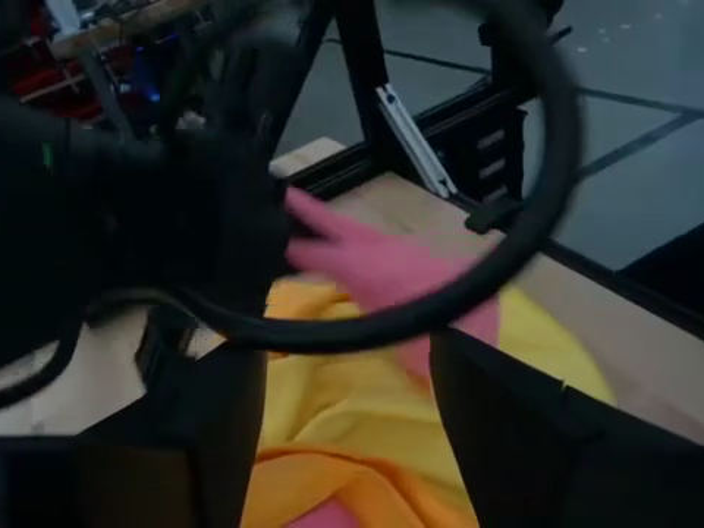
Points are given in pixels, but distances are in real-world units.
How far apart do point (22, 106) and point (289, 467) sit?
211 mm

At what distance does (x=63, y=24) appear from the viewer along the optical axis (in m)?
1.779

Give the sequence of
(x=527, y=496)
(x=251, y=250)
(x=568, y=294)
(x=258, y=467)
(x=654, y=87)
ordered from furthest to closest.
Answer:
(x=654, y=87) > (x=568, y=294) > (x=258, y=467) > (x=251, y=250) > (x=527, y=496)

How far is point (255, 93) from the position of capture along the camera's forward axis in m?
0.195

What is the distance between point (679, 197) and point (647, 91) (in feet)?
2.943

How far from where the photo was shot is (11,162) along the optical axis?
97 mm

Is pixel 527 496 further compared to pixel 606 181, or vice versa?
pixel 606 181

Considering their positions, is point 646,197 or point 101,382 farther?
point 646,197

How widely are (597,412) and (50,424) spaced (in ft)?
1.542

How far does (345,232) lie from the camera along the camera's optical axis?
0.840 ft

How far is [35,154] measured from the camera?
3.92 inches

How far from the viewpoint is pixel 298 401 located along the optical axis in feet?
1.037

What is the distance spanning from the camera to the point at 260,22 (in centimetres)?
19.3

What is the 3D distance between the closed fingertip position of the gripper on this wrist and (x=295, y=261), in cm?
14.2

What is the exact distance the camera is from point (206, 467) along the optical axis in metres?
0.061

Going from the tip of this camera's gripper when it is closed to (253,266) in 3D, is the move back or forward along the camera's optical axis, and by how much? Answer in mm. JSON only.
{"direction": "forward", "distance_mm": 50}

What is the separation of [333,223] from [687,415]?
0.243 meters

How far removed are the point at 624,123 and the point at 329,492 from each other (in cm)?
238.3

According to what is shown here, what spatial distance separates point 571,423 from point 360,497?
0.686 ft

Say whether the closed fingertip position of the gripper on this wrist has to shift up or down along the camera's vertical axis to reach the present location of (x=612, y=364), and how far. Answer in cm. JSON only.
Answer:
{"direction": "down", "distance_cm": 4.9}

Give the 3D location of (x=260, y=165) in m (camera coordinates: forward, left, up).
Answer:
(0.154, 0.030, 0.032)

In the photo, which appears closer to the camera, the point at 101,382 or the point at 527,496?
the point at 527,496

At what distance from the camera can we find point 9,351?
4.17 inches

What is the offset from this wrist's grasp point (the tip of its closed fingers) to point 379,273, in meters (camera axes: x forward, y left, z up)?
(0.142, -0.012, 0.015)

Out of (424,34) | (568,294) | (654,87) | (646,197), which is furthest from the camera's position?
(424,34)

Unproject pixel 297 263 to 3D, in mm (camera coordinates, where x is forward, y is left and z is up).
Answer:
(247, 29, 0)

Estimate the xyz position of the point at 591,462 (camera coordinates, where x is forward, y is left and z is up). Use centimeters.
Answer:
(5.8, -2.8, -2.3)
